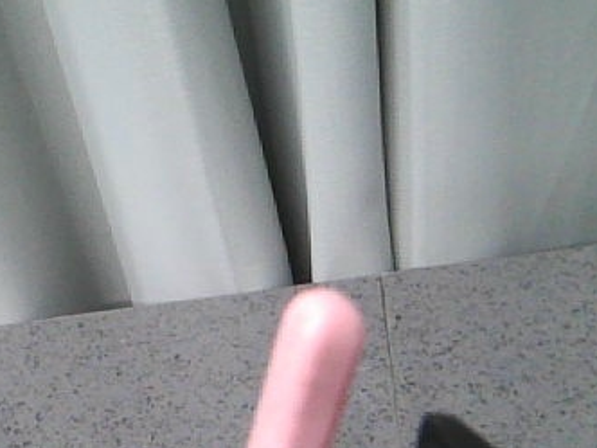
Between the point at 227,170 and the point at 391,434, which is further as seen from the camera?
the point at 227,170

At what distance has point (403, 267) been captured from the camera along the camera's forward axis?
463 mm

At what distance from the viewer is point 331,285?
0.458m

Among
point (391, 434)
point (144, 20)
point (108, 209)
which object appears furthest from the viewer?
point (108, 209)

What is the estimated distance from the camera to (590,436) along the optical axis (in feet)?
1.149

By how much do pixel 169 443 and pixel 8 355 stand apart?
0.122 meters

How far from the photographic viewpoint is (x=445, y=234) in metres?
0.451

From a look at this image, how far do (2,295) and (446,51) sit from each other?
262 millimetres

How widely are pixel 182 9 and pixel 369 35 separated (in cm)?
8.2

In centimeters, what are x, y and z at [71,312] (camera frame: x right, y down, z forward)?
(-13.1, 5.1, 49.9)

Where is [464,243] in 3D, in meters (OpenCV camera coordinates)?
(0.082, 0.010, 0.456)

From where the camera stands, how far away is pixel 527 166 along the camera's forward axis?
17.65 inches

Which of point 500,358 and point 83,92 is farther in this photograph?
point 83,92

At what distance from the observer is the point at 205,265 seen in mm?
462

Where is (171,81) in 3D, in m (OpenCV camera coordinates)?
(-0.058, -0.065, 0.404)

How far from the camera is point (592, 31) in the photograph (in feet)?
1.403

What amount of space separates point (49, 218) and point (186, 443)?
0.165m

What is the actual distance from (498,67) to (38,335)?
26.4cm

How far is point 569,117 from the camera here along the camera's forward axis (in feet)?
1.459

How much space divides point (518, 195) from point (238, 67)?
0.497 ft

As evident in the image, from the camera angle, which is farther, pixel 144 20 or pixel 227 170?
pixel 227 170

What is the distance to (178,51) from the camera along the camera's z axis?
395 mm

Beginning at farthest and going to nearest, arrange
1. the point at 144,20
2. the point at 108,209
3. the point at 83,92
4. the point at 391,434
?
the point at 108,209 → the point at 83,92 → the point at 144,20 → the point at 391,434
